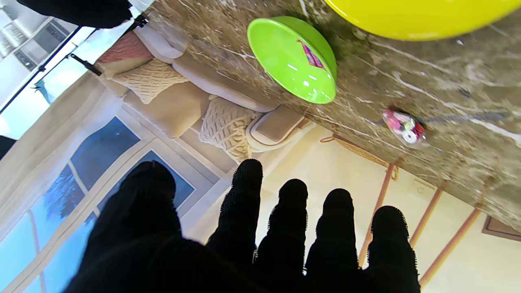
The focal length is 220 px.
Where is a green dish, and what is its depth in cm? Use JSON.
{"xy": [292, 50], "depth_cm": 30.9}
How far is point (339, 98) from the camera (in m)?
0.389
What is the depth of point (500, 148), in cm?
25.1
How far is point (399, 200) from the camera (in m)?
0.490
